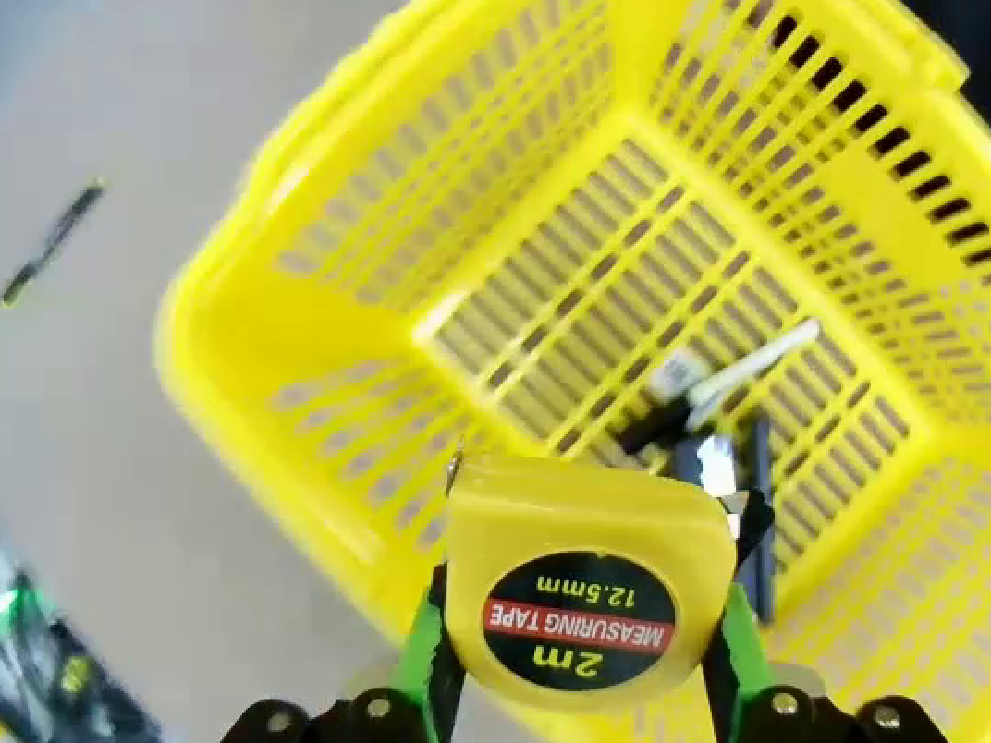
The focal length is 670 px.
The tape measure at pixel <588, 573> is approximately 5.1 cm in width.
